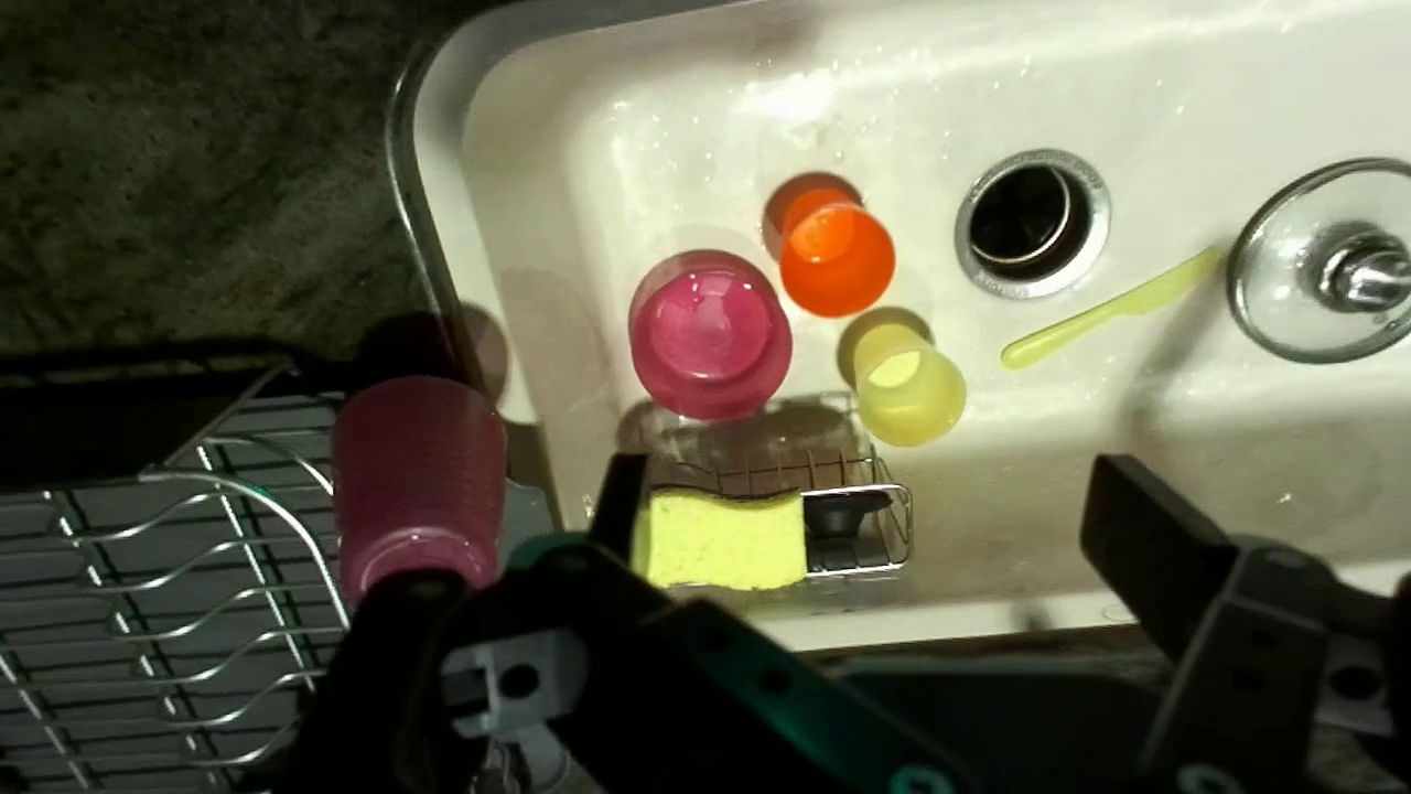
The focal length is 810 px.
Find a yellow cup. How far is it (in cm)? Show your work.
Location: (908, 382)
Opposite edges: (867, 427), (934, 348)
Apparent size = √((934 − 867)² + (427 − 348)²) = 104 px
Actual size ≈ 7.7 cm
Distance = focal length × actual size ÷ apparent size = 810 × 7.7 ÷ 104 = 60.0 cm
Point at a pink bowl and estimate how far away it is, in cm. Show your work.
Location: (708, 323)
Opposite edges: (697, 250), (722, 418)
Apparent size = √((722 − 697)² + (418 − 250)²) = 170 px
Actual size ≈ 13.1 cm
Distance = focal length × actual size ÷ apparent size = 810 × 13.1 ÷ 170 = 62.4 cm
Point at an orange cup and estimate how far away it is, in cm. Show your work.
Location: (835, 251)
Opposite edges: (781, 252), (894, 252)
Apparent size = 894 − 781 = 113 px
Actual size ≈ 7.5 cm
Distance = focal length × actual size ÷ apparent size = 810 × 7.5 ÷ 113 = 53.8 cm
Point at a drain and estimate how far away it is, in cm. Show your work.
Location: (1036, 211)
Opposite edges: (957, 224), (1109, 224)
Apparent size = 1109 − 957 = 152 px
Actual size ≈ 11.2 cm
Distance = focal length × actual size ÷ apparent size = 810 × 11.2 ÷ 152 = 59.7 cm
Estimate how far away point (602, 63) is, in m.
0.547
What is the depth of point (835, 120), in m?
0.567
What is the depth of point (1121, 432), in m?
0.676
